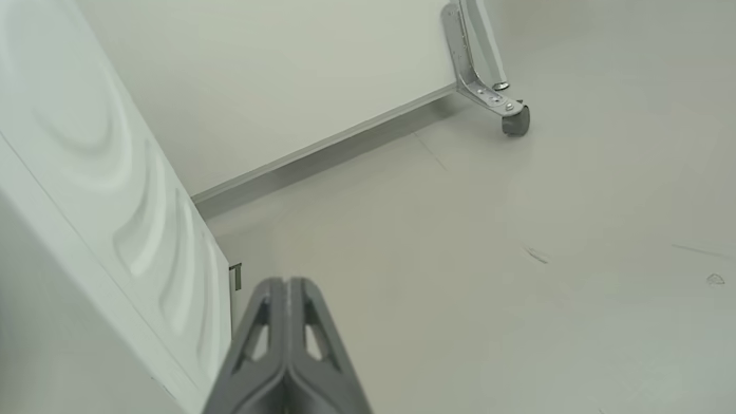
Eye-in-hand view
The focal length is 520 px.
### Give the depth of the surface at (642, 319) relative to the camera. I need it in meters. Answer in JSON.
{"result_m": 0.646}

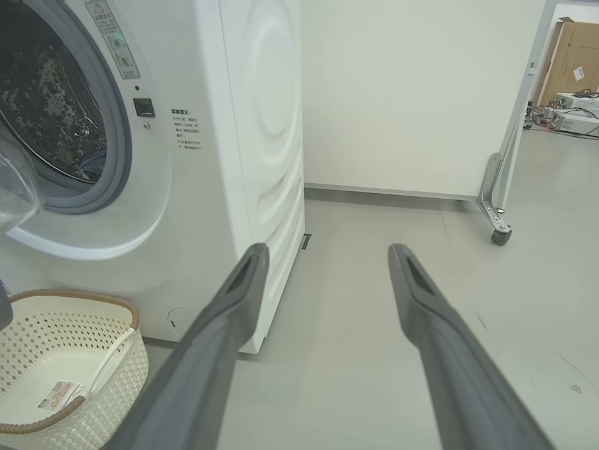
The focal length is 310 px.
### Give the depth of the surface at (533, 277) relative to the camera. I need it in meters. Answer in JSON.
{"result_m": 0.778}

